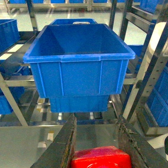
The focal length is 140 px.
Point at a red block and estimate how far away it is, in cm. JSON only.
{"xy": [100, 158], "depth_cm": 7.2}
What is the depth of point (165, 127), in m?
0.835
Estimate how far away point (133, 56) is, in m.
0.439
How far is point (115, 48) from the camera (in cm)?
59.9
